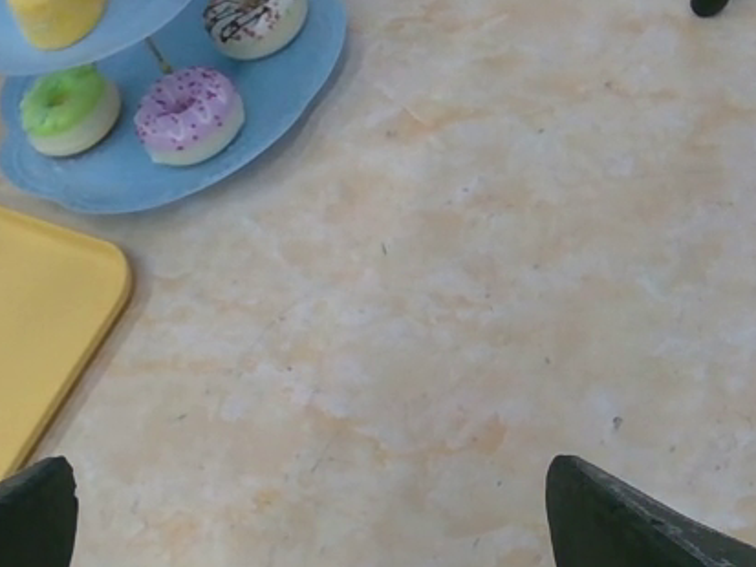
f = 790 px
Swinging the camera right or left: which one points it more away from the purple donut?

Right.

Suppose the image is cut down the middle and the two halves trade places. Would the purple donut then sit in the left-hand half?

No.

